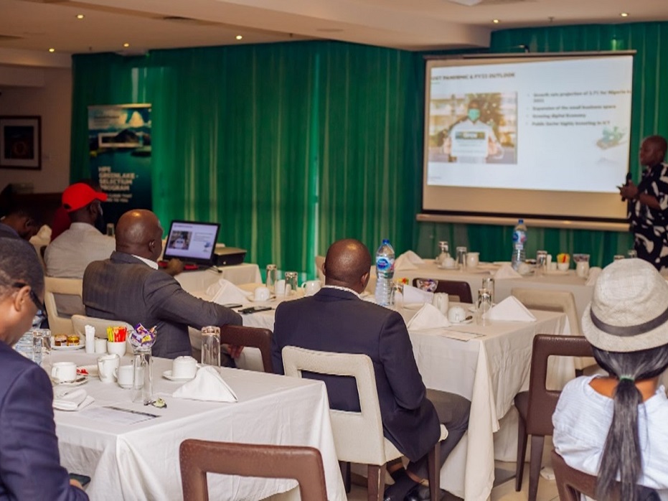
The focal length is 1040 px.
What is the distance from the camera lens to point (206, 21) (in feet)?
33.3

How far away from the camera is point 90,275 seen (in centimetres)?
499

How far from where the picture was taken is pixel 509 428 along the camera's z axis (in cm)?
563

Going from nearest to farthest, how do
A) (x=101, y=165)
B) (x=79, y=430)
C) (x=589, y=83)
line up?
(x=79, y=430)
(x=589, y=83)
(x=101, y=165)

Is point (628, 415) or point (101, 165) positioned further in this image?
point (101, 165)

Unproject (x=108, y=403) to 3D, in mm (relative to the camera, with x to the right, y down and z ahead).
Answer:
(-749, 510, 3473)

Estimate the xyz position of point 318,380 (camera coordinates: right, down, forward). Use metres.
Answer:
(-0.06, 0.52, 4.17)

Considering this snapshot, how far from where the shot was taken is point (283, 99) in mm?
12150

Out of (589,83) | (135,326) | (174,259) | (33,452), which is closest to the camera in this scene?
(33,452)

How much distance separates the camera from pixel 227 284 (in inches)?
237

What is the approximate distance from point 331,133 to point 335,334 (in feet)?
25.4

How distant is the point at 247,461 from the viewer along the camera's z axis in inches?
103

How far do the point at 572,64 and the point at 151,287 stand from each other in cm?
613

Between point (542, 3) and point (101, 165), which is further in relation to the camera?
point (101, 165)

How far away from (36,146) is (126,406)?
12.7m

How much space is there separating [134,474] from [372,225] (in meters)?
8.53

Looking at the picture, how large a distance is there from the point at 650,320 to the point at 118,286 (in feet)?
9.72

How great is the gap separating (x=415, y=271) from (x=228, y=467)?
4904mm

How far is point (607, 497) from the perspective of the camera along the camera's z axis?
97.1 inches

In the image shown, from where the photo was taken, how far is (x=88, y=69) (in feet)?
46.1

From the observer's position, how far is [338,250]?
4.48 metres

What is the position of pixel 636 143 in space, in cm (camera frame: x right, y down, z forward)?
(280, -99, 963)

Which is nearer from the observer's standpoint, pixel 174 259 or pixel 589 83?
pixel 174 259
